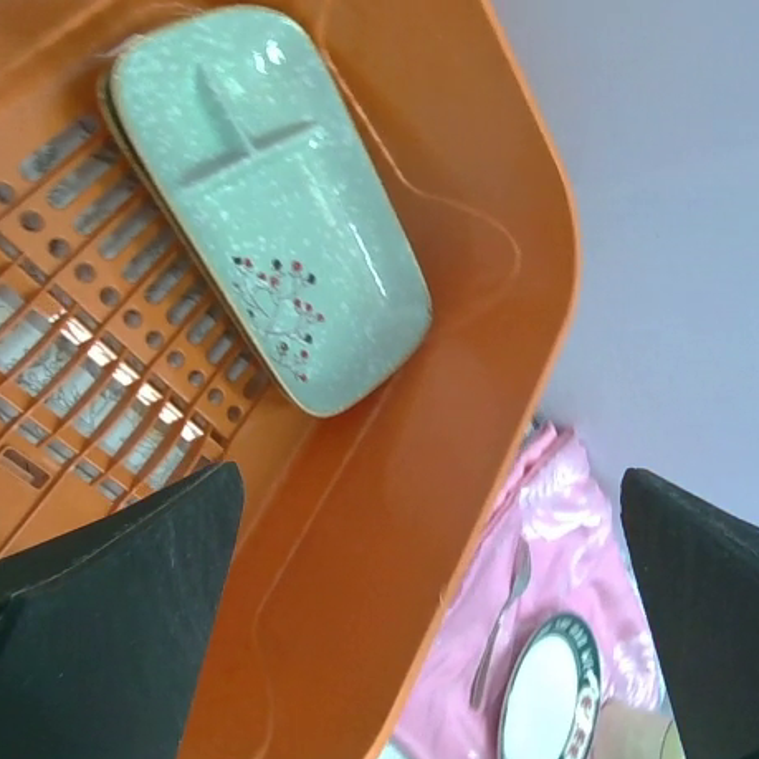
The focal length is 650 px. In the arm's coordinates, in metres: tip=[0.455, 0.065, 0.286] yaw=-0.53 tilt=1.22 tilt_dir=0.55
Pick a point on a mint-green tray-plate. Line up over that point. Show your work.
Mint-green tray-plate: pixel (225, 106)
Spot straight below the gripper: (25, 471)
Error right in the image ~ 0.071 m
Error up in the image ~ 0.196 m
Image right, in the arm's axes = (cos(yaw), sin(yaw)) = (cos(-0.53), sin(-0.53)) = (0.863, -0.506)
Image up, in the arm's axes = (-sin(yaw), cos(yaw)) = (0.506, 0.863)
Move = error right * image right + error up * image up = 0.071 * (0.863, -0.506) + 0.196 * (0.506, 0.863) = (0.160, 0.133) m
Goal = tip + move = (0.455, 0.065) + (0.160, 0.133) = (0.615, 0.198) m
Length of the move = sqrt(0.160**2 + 0.133**2) = 0.208 m
Lined up to begin with (within 0.02 m)? 0.208 >= 0.02, so no
